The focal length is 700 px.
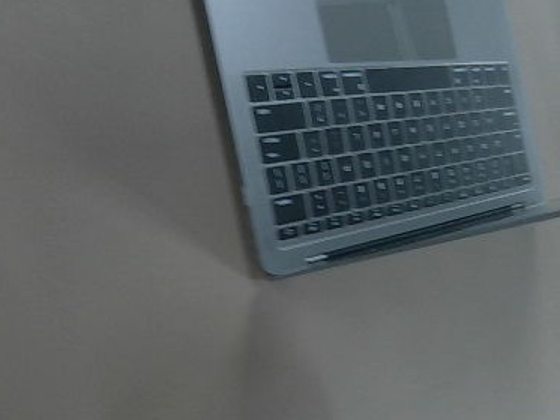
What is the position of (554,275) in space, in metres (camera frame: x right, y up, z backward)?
(0.227, -0.054, -0.577)

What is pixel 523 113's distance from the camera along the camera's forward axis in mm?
583

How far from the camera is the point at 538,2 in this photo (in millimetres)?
639

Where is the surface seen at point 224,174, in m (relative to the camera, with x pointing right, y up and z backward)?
(-0.032, 0.020, -0.404)

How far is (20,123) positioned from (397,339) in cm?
26.8

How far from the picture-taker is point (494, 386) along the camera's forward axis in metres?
0.51

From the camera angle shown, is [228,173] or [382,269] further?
[382,269]

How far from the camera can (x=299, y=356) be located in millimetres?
410

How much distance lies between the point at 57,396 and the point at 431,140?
30.9 cm

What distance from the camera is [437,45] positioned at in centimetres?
52.6

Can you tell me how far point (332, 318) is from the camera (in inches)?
16.93

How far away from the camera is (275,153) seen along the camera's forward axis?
1.377 feet

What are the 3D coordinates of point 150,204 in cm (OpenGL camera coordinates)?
(-6.9, 0.3, -37.2)

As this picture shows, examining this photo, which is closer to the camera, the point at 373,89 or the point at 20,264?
the point at 20,264

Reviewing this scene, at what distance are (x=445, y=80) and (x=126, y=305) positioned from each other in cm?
29.9

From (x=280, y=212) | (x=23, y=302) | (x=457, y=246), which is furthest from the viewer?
(x=457, y=246)

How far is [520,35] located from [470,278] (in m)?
0.23

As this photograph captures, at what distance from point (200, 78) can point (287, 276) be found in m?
0.13

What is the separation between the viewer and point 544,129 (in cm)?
60.2

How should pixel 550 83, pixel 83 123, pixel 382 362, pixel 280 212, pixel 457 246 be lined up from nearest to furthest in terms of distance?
pixel 83 123 → pixel 280 212 → pixel 382 362 → pixel 457 246 → pixel 550 83

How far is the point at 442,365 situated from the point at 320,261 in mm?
129

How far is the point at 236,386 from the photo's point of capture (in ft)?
1.25

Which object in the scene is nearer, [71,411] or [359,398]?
[71,411]
